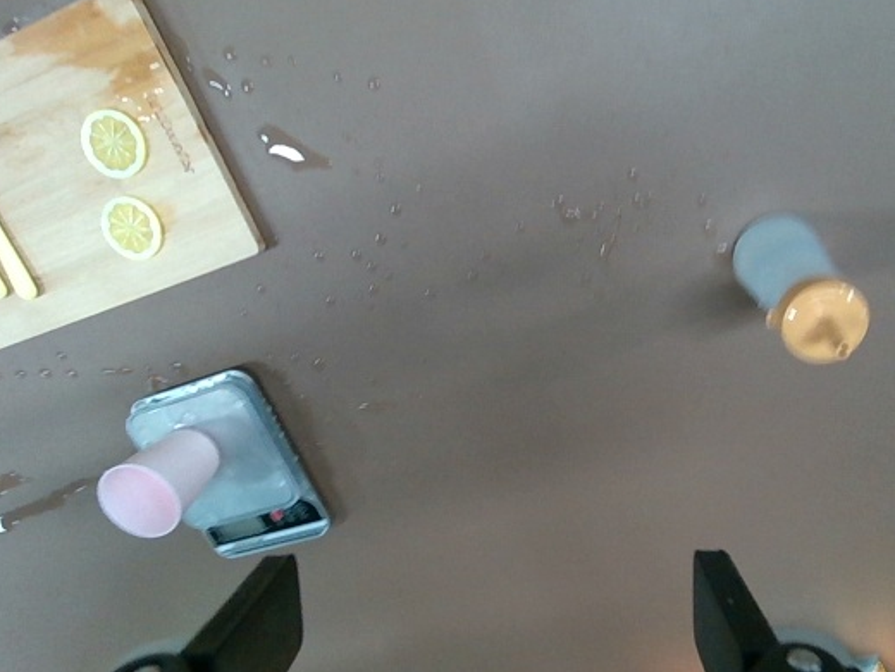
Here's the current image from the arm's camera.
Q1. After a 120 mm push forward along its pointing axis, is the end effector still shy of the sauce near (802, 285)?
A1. Yep

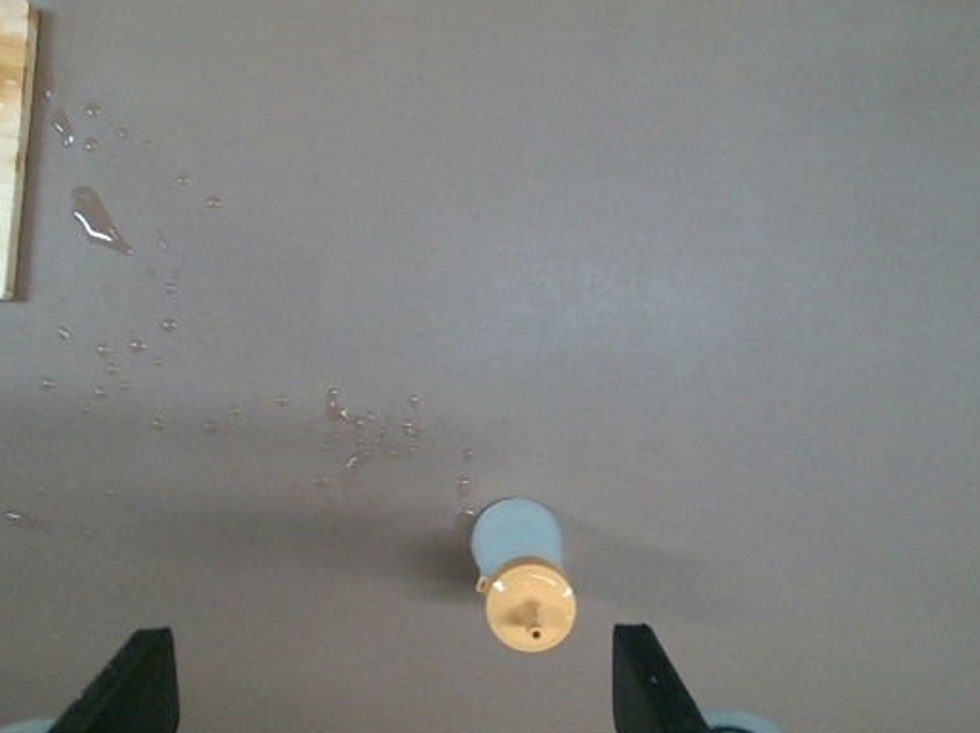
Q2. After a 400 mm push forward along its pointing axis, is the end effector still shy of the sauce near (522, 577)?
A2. Nope

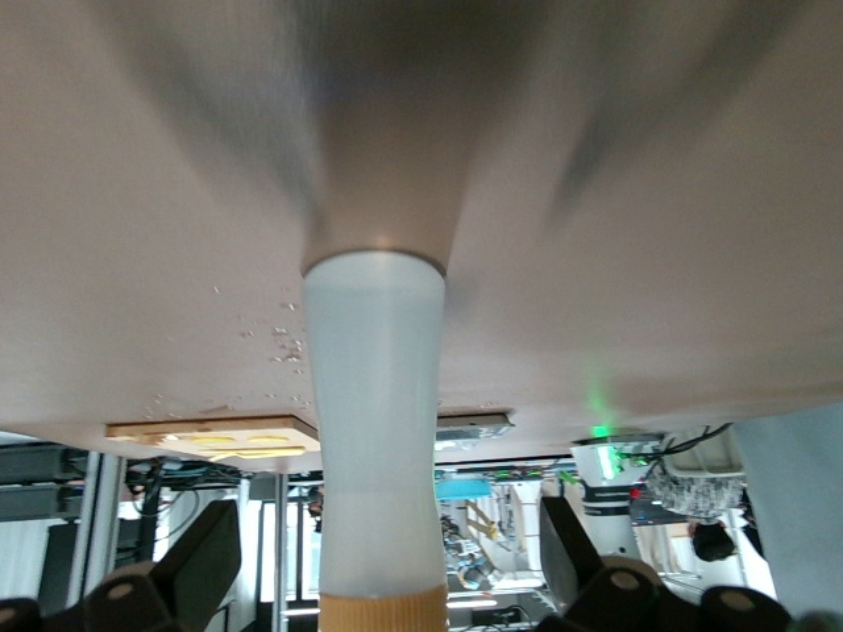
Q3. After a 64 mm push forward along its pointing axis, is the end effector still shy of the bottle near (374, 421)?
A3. Nope

